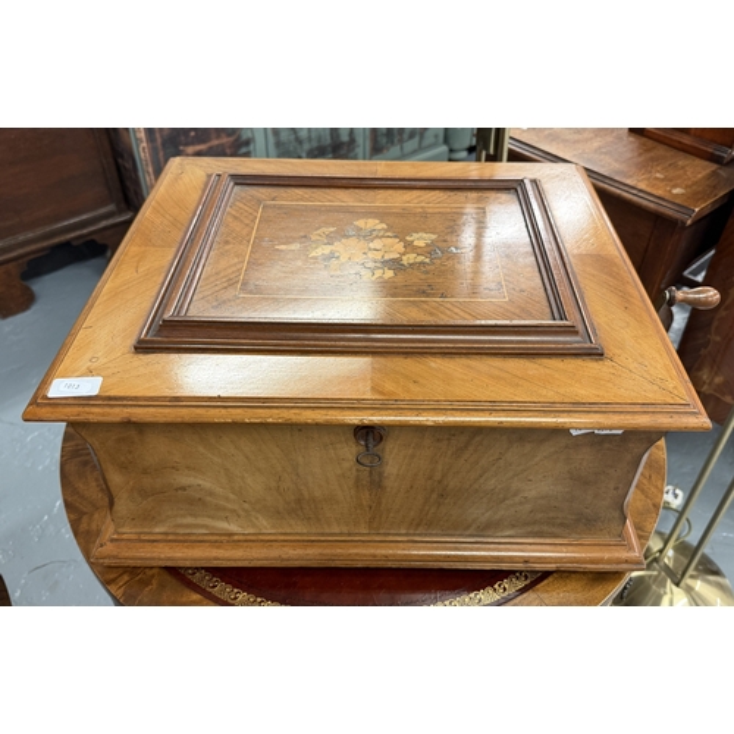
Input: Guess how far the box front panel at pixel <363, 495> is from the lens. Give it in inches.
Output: About 34.6 in.
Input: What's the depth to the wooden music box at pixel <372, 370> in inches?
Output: About 32.6 in.
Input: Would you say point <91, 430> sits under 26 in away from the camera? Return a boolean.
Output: False
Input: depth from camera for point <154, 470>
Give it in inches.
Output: About 33.8 in.
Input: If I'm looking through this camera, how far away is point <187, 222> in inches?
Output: About 38.9 in.
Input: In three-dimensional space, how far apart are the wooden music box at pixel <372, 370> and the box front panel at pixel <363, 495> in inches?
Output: About 4.7 in.
